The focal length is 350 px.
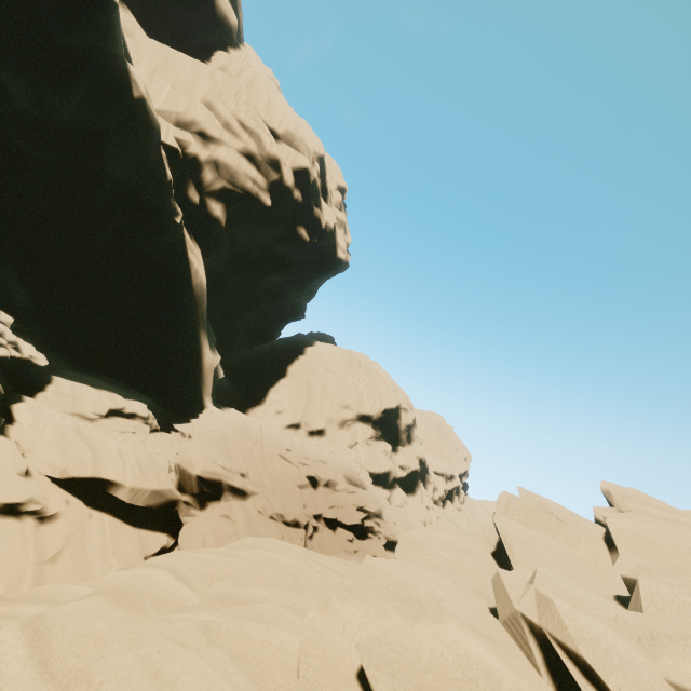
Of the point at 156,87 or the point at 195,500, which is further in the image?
the point at 156,87

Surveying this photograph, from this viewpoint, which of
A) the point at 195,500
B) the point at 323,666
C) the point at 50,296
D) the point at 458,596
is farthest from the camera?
the point at 50,296

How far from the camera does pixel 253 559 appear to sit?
5.71 m

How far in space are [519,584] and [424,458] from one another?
37.1 metres

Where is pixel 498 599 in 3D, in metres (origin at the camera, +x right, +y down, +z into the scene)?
(1.38, 2.29, 3.11)

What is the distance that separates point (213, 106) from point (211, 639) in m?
29.7

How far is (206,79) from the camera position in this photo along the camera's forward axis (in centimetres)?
2564

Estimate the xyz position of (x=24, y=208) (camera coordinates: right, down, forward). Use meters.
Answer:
(-13.63, -5.79, 14.66)

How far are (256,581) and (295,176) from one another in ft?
109

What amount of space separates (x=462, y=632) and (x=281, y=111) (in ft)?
124

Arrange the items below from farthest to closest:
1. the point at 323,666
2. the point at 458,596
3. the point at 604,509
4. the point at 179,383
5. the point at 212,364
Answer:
the point at 212,364
the point at 179,383
the point at 604,509
the point at 458,596
the point at 323,666

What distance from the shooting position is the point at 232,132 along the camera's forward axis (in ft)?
81.3

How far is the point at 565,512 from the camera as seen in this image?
5.29 metres

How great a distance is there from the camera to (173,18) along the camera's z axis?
30.7 meters

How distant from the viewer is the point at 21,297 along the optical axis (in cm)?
1362

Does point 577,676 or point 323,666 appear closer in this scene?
point 577,676

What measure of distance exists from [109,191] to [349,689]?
20.9m

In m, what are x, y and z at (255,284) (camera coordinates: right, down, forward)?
(-8.53, -5.77, 32.69)

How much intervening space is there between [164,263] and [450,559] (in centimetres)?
2040

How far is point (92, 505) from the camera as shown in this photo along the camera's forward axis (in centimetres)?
1036

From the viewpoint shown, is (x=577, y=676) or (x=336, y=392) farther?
(x=336, y=392)

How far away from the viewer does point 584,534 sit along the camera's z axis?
4.75 metres

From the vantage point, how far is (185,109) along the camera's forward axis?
69.8 feet
